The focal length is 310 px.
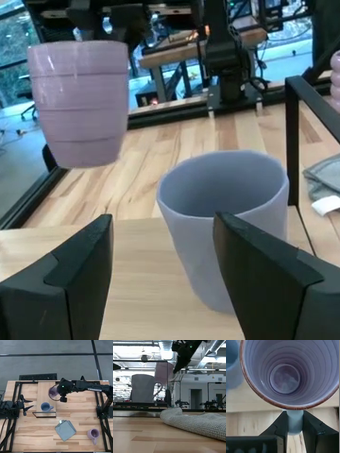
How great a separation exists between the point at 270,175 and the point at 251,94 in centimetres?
58.0

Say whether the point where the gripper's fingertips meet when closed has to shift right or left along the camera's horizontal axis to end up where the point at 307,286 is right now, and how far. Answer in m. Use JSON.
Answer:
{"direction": "right", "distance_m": 0.029}

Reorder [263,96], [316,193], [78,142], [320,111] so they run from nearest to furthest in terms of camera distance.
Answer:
1. [320,111]
2. [78,142]
3. [316,193]
4. [263,96]

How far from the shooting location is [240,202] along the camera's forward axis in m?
0.262

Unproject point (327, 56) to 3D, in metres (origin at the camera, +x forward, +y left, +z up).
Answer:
(0.706, -0.338, 0.247)

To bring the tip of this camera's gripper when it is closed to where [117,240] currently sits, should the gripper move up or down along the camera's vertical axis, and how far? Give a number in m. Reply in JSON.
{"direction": "down", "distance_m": 0.061}

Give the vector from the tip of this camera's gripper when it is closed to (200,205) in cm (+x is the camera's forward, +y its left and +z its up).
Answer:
(15.1, -2.8, -1.0)

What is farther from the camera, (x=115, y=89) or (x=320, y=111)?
(x=115, y=89)

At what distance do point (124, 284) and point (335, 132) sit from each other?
0.217 metres

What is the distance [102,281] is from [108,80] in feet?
0.621

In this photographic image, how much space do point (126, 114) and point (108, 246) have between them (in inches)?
7.81

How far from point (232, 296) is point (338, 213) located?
1.124ft

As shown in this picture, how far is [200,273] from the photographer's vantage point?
22.1cm

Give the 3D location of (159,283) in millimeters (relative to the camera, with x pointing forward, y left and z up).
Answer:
(281, 11, -104)

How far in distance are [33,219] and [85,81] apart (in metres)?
0.363

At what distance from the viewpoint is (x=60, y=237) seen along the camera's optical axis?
37.3cm

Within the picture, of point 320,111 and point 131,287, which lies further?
point 131,287

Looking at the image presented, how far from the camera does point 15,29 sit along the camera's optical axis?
14.824 ft

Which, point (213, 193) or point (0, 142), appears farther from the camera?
point (0, 142)

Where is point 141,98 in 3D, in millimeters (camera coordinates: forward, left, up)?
(2730, 264, 637)

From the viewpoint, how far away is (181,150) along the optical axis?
63.3 centimetres

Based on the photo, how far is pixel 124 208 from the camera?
48.2cm

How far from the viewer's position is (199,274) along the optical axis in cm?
22.3

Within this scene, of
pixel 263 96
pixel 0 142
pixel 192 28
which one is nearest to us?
pixel 192 28

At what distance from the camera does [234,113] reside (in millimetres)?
750

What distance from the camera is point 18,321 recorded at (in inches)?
1.47

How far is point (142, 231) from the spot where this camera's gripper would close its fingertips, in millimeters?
248
